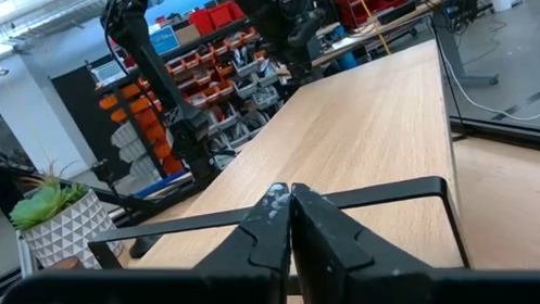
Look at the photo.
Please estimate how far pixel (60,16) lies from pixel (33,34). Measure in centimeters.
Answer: 39.6cm
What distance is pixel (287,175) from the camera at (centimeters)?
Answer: 26.9cm
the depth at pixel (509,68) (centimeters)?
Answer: 297.2cm
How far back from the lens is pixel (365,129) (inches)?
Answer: 11.2in
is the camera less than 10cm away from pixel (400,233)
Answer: no
